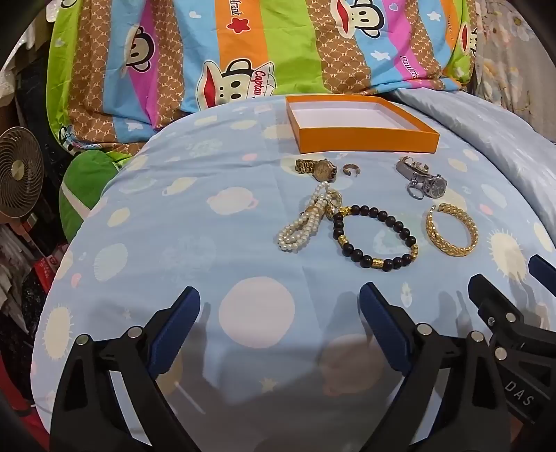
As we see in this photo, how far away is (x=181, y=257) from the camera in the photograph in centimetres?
15.8

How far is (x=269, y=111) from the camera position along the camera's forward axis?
382mm

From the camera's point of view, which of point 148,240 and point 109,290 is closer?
point 109,290

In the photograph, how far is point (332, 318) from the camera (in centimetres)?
11.5

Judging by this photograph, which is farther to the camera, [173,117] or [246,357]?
[173,117]

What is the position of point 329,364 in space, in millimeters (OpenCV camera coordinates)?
(28, 75, 97)

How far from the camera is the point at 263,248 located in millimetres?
157

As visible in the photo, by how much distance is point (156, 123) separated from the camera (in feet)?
1.65

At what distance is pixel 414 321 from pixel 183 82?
700mm

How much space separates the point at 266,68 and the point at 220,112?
197 millimetres

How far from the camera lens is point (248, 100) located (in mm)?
462

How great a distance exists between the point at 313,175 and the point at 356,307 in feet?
0.47

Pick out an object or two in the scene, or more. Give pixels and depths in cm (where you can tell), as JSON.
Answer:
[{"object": "small ring", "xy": [351, 170]}, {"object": "black bead bracelet", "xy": [373, 236]}, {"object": "striped cartoon-monkey quilt", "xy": [244, 52], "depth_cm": 43.4}, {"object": "gold watch", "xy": [318, 168], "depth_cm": 21.0}, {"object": "gold bangle", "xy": [451, 229]}, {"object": "fan", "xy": [19, 176]}]

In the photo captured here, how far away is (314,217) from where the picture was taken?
162mm

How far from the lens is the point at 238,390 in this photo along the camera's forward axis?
9.0 cm

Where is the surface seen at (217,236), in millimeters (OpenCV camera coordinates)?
(-49, 9, 169)

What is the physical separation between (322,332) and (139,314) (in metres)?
0.13
